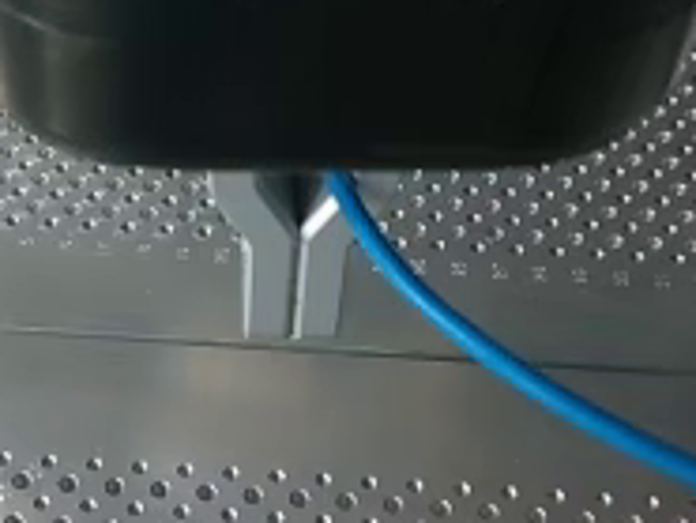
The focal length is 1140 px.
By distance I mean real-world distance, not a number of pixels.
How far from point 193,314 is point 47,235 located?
0.295 ft

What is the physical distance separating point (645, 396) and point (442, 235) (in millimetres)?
126

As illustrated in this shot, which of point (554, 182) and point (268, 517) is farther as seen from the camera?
point (554, 182)

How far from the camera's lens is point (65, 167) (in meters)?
0.602

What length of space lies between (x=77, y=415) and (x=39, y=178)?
152 millimetres

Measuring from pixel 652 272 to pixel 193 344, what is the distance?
235 millimetres

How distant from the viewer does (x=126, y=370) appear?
20.53 inches

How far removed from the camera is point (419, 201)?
61.3cm

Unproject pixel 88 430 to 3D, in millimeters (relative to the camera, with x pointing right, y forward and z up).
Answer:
(-115, 499, -75)

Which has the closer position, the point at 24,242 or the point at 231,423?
the point at 231,423

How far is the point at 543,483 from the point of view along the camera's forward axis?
1.676 feet

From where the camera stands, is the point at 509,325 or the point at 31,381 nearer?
the point at 31,381

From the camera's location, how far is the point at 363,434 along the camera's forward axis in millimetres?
516

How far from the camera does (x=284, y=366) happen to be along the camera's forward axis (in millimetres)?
534

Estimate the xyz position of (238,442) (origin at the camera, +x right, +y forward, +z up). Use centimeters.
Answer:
(-4.8, 50.5, -8.0)

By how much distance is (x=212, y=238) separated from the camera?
0.580 meters

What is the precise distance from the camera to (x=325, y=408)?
522mm
